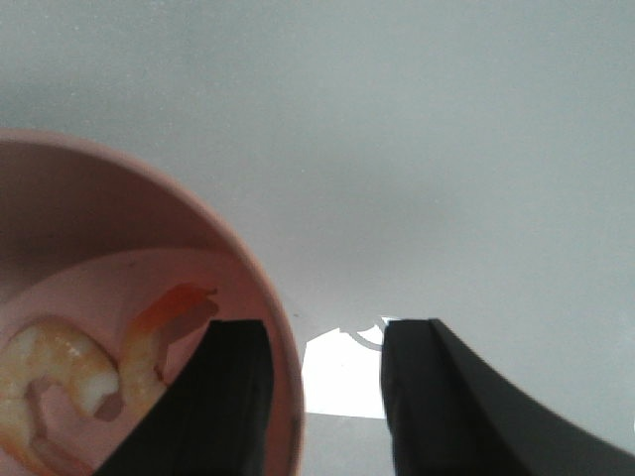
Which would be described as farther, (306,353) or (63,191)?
(306,353)

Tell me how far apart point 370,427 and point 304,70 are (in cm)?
13.7

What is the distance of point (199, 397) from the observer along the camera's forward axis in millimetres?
91

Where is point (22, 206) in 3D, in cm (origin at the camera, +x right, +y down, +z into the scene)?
(-8.4, -0.6, 14.2)

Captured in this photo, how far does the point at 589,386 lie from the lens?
195mm

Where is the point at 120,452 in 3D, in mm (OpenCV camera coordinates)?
(-30, 35, 76)

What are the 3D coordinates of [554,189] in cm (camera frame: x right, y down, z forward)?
(9.2, -1.4, 18.9)

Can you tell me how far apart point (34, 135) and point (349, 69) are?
108 millimetres

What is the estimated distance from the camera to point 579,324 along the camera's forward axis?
0.634 ft

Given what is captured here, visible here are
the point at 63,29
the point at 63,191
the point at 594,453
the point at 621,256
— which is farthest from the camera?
the point at 621,256

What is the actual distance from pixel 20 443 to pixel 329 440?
10.7 cm

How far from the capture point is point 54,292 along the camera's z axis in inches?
6.60

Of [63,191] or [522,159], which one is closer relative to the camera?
[63,191]

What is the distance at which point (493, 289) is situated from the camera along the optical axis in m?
0.19

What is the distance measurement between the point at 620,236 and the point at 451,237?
67mm

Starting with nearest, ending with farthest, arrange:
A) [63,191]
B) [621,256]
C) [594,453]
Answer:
[594,453], [63,191], [621,256]

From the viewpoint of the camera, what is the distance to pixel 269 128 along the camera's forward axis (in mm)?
176

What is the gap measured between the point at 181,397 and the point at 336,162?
11.1 centimetres

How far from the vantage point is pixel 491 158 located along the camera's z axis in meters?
0.19

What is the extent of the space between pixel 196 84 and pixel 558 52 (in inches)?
5.33

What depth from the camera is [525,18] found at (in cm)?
18.5

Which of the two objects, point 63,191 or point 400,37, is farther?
point 400,37

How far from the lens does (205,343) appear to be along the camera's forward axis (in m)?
0.11
